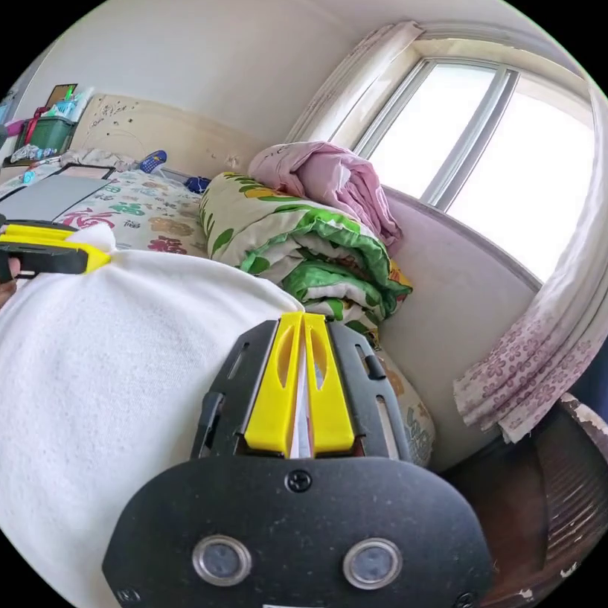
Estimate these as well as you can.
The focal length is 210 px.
Estimate depth: the point at (305, 239). Use meters. Roughly is fine. Digits only.
=> 0.64
Please determine how far apart the point at (481, 387) and the point at (305, 239) are. Use meters. Roughly is fine. Digits only.
=> 0.75
Estimate the distance from the camera to the point at (307, 289). Use meters. Roughly is fine. Digits only.
=> 0.65
Camera distance of the point at (277, 162)? Use meters. Roughly is fine. Digits only.
=> 0.78
